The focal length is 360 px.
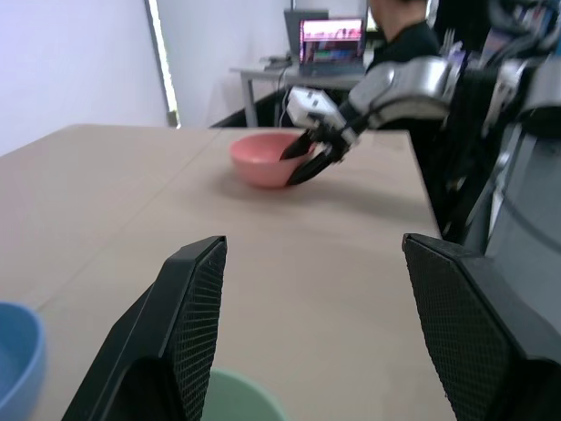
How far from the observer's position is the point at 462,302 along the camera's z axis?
7.1 centimetres

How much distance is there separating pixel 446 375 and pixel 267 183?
0.450 meters

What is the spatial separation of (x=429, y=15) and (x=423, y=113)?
687 mm

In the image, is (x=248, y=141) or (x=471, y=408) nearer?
(x=471, y=408)

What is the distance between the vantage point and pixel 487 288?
0.218 feet

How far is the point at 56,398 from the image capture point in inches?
9.96

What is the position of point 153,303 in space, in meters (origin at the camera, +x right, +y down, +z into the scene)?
(-0.024, 0.017, 0.066)

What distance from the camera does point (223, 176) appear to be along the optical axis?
0.575 m

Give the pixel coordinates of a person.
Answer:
(405,33)

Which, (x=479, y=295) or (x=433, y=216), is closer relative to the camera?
(x=479, y=295)

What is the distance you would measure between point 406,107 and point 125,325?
0.416m

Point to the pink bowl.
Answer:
[265, 159]

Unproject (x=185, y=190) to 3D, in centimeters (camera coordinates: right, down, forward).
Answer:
(-14.3, -2.9, 54.0)

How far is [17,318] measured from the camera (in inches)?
11.28

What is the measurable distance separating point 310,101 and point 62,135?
2.172 ft

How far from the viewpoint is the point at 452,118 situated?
40.4 cm

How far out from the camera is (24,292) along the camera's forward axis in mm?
362

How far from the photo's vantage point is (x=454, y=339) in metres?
0.074

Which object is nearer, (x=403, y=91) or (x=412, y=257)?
(x=412, y=257)

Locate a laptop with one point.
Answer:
(332,42)
